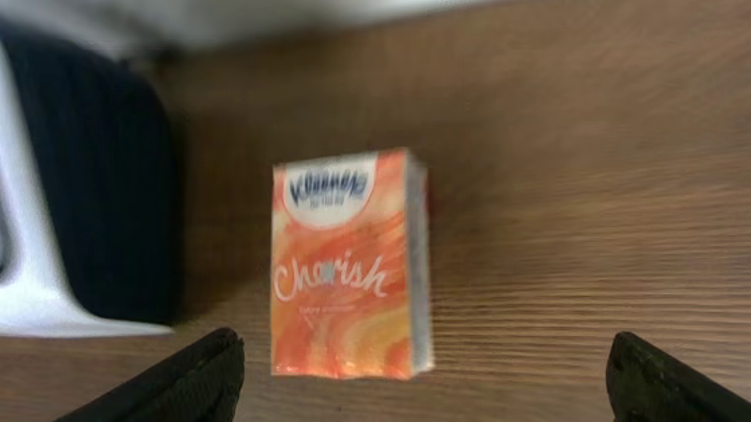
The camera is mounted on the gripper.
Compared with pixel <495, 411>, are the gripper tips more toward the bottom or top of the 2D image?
top
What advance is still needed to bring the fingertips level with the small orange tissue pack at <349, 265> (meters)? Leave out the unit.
0.042
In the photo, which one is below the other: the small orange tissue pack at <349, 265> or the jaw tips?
the jaw tips
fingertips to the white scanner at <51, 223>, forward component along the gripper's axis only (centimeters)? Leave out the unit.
4.7
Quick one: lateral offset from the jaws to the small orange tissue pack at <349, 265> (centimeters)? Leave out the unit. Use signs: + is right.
-2.3
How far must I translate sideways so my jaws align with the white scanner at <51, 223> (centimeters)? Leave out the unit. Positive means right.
-11.7
